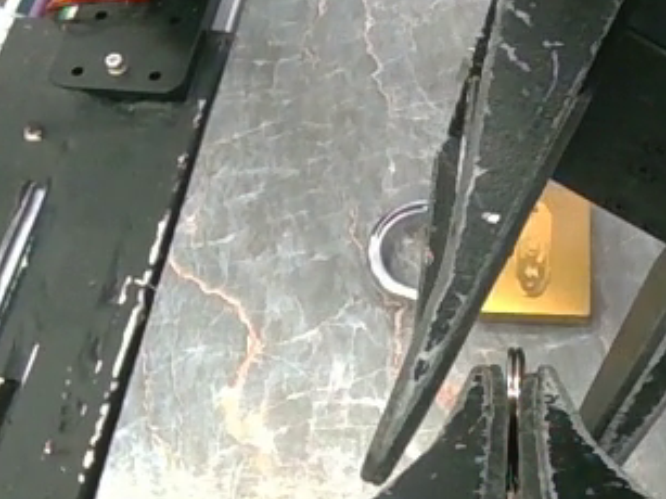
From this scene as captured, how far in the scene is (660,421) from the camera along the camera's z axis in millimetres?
370

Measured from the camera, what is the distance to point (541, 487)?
9.2 centimetres

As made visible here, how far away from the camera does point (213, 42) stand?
1.722 ft

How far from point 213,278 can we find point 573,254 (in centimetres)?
16.3

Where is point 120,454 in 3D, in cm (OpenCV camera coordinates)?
(-8.4, 8.4, 40.4)

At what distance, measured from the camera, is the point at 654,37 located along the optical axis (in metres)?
0.159

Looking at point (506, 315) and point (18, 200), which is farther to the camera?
point (18, 200)

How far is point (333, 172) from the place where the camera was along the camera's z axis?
0.467 metres

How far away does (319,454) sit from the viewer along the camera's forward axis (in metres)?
0.390

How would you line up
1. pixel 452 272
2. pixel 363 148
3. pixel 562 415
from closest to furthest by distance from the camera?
pixel 562 415, pixel 452 272, pixel 363 148

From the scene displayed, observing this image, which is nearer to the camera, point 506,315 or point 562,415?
point 562,415

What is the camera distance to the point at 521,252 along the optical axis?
408mm

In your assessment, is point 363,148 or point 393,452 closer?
point 393,452

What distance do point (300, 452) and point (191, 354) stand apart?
0.068 m

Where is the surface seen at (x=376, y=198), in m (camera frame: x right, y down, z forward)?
(0.022, -0.024, 0.455)

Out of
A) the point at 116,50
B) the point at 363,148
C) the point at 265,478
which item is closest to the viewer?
the point at 265,478

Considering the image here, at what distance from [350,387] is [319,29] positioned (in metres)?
0.213

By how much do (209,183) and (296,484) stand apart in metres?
0.161

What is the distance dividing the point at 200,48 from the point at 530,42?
0.396 metres

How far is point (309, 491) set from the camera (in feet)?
1.252

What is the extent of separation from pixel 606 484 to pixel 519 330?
318 mm

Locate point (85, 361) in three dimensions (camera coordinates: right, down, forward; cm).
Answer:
(-10.3, 4.9, 43.2)

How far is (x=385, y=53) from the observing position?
505mm
